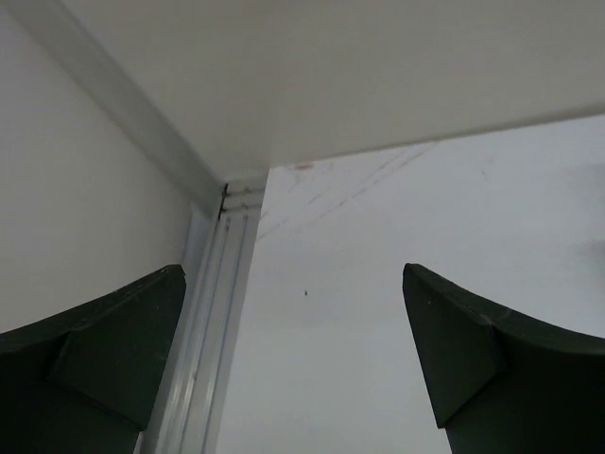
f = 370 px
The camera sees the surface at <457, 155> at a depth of 46.2 centimeters.
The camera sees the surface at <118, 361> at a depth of 10.0 centimeters.
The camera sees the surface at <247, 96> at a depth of 45.3 centimeters.
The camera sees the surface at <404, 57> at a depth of 39.2 centimeters.
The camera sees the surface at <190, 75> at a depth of 43.2 centimeters.
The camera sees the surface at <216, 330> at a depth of 47.0 centimeters.
